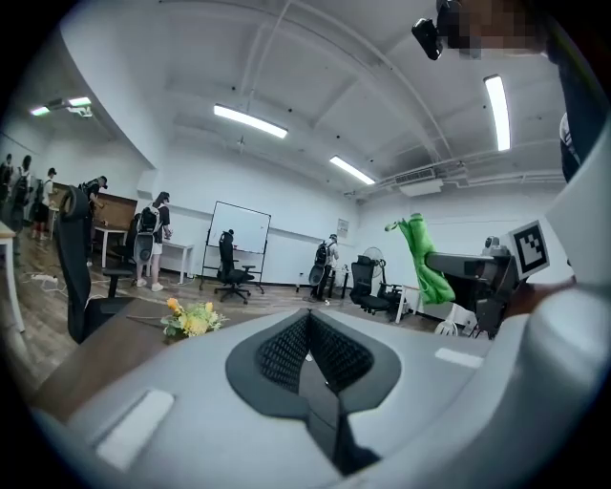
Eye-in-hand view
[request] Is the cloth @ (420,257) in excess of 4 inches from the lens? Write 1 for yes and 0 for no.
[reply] 1
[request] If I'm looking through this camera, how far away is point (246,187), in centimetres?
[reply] About 305.8 centimetres
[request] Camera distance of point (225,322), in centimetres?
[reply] About 46.1 centimetres
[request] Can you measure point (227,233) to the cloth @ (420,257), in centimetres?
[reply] About 244.9 centimetres
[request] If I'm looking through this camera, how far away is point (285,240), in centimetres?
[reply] About 357.3 centimetres
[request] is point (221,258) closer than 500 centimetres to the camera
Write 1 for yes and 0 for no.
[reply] 1
